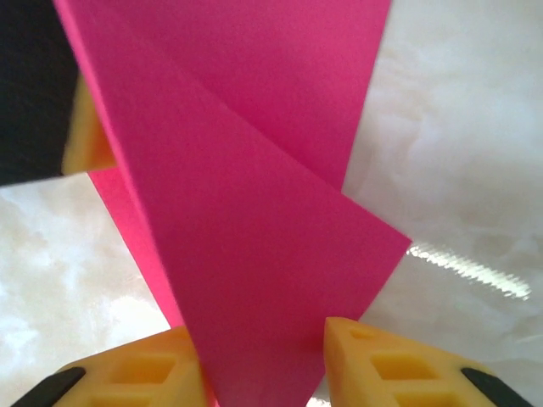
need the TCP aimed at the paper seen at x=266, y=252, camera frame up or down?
up
